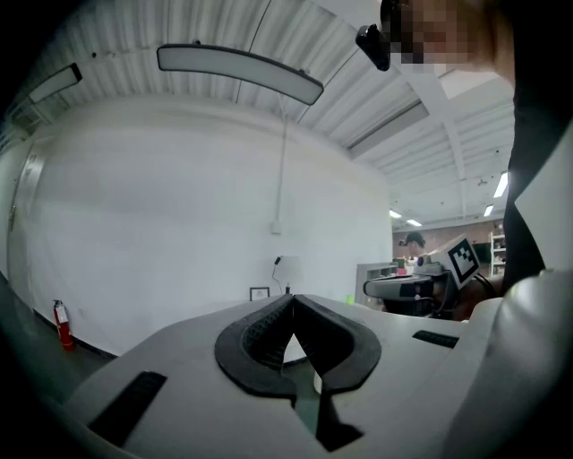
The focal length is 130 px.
If I'm looking through this camera, how far away is point column 379, row 255? 1.75 m
I'm trying to figure out how much farther back point column 285, row 143 is than point column 253, row 235. Any idea? 0.23 m
Give the 3D distance separating point column 207, row 175 and point column 260, row 209. 0.50 m
what is distance of point column 320, row 246 to the camera 1.29 m
Range to point column 260, row 209? 1.08 m
Would point column 207, row 175 be more than 2.1 m from the camera in this shot? True or false? false
At what distance from the camera does point column 360, row 149 appear? 1.60 m
